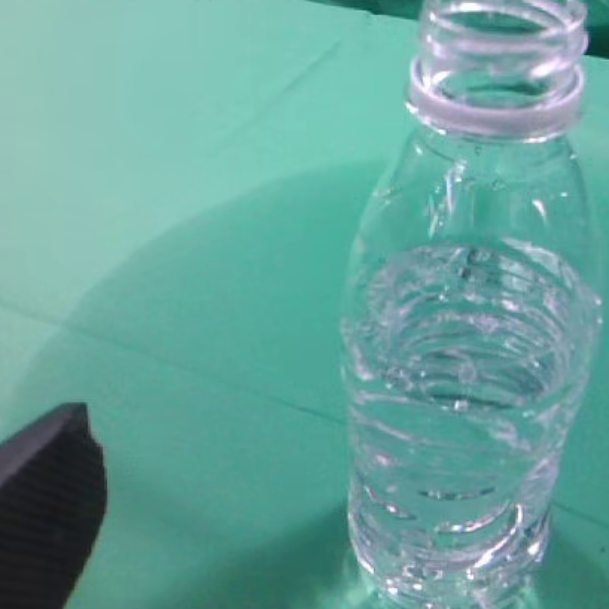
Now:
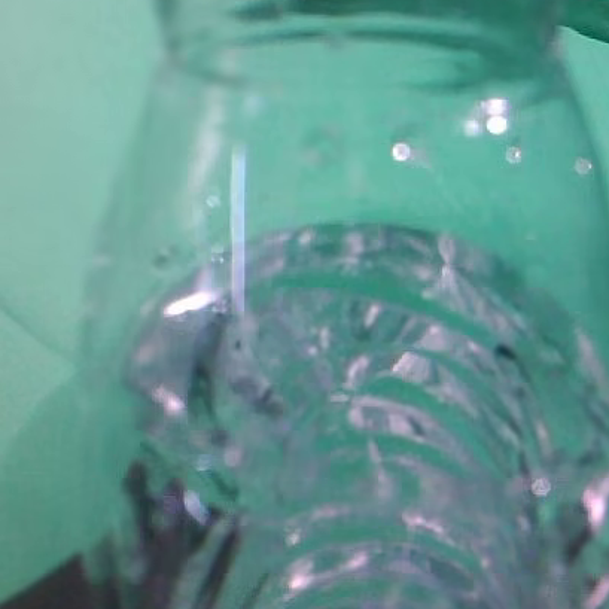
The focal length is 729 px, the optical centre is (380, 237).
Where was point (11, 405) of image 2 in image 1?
[13, 361]
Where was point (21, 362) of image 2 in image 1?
[15, 331]
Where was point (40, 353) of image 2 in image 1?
[30, 322]
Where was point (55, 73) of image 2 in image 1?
[0, 122]
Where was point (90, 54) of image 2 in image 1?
[27, 103]
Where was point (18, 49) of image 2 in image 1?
out of view
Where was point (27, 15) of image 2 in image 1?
out of view
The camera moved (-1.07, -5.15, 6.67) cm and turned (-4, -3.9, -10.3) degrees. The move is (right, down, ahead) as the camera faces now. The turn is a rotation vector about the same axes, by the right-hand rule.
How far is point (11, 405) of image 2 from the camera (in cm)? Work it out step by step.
In image 1: (13, 361)
Lens distortion: small
With the camera's turn undone = (13, 361) rotated by (4, 3.9, 10.3) degrees = (64, 246)
Disparity in y = 246 - 405 = -159 px
Pixels from centre = 246 - 237 = 9 px
Depth = (focal length * move down - pixels from centre * move ahead) / disparity = (729 * (-5.15) - 9 * 6.67) / (-159) = (-3754.35 - 60.03) / (-159) = -3814.38 / (-159) = 24.0 cm
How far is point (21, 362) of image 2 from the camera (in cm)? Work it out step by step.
In image 1: (15, 331)
Lens distortion: small
With the camera's turn undone = (15, 331) rotated by (4, 3.9, 10.3) degrees = (70, 218)
Disparity in y = 218 - 362 = -144 px
Pixels from centre = 218 - 237 = -19 px
Depth = (focal length * move down - pixels from centre * move ahead) / disparity = (729 * (-5.15) - (-19) * 6.67) / (-144) = (-3754.35 - (-126.73)) / (-144) = -3627.62 / (-144) = 25.2 cm
